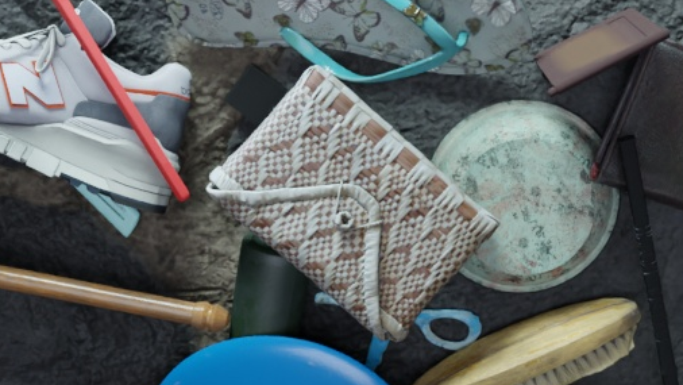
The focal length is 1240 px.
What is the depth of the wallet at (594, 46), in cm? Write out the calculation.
Opposite edges: (548, 91), (667, 30)
Real size ≈ 9.7 cm
Apparent size = √((667 - 548)² + (91 - 30)²) = 134 px
Distance = focal length × real size / apparent size = 1240 × 9.7 / 134 = 89.8 cm
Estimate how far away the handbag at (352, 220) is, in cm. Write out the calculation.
Opposite edges: (260, 123), (443, 286)
Real size ≈ 17.9 cm
Apparent size = √((443 - 260)² + (286 - 123)²) = 245 px
Distance = focal length × real size / apparent size = 1240 × 17.9 / 245 = 90.6 cm
